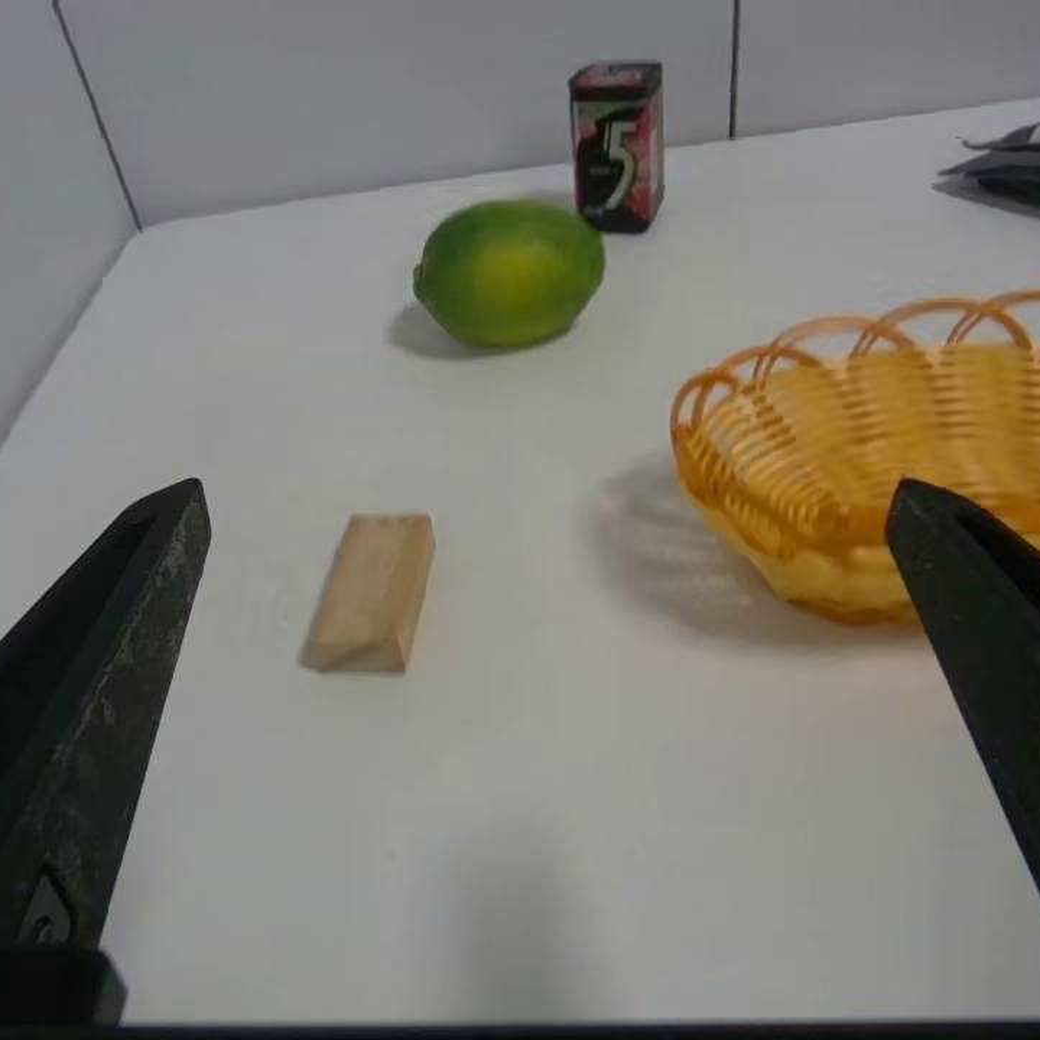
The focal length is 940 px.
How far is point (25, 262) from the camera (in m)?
0.500
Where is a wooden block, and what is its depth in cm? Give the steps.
Pixel: (370, 594)
Edge pixels: (326, 581), (422, 605)
Size in pixels = √((422 − 326)² + (605 − 581)²) = 99 px
Physical size ≈ 3.4 cm
Depth = focal length × physical size ÷ size in pixels = 940 × 3.4 ÷ 99 = 32.3 cm
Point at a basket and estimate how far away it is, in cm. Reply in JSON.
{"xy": [998, 441], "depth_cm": 31.6}
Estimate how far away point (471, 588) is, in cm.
32.6
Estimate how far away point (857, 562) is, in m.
0.254
